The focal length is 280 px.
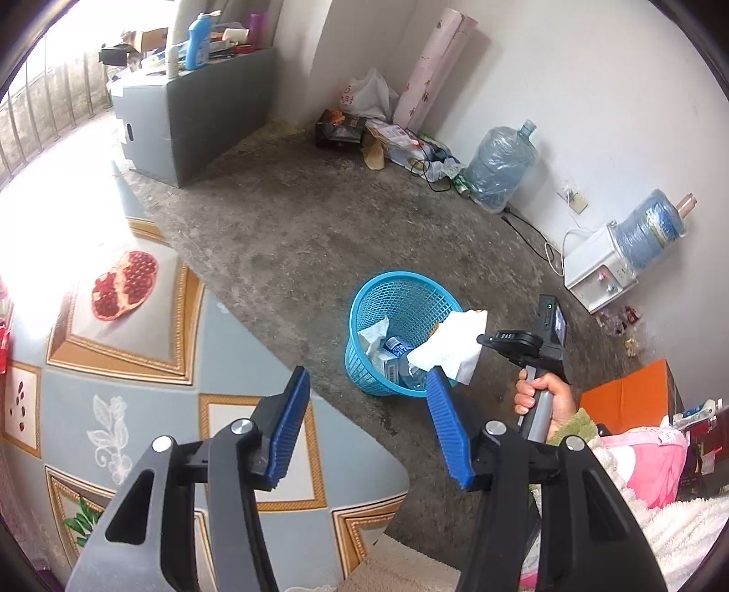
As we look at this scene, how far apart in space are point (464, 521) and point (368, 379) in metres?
0.487

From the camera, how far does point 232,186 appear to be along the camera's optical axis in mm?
802

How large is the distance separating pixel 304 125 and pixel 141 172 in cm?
72.7

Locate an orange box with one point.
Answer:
(634, 401)

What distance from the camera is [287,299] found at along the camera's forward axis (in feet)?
2.253

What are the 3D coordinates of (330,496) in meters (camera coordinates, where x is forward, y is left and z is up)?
(0.129, 0.019, -0.105)

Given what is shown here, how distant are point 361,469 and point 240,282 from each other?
2.072ft

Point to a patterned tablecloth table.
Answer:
[114, 364]

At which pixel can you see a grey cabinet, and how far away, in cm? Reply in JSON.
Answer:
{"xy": [192, 109], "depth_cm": 56.0}

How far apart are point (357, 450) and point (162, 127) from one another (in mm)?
920

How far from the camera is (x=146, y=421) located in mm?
114

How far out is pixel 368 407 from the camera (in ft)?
2.047

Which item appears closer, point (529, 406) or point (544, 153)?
point (529, 406)

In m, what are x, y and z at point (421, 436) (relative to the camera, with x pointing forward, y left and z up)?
(0.627, -0.140, -0.314)

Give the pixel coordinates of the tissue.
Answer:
[451,346]

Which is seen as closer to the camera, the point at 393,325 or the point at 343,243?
the point at 393,325

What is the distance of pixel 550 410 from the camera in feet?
0.933

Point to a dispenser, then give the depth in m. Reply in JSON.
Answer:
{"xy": [602, 264], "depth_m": 0.950}

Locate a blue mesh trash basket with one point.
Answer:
(401, 292)

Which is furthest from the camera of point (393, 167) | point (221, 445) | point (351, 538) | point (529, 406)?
point (393, 167)

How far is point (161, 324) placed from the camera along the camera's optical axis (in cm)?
14.2

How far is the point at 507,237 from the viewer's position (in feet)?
3.742

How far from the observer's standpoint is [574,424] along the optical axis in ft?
0.848
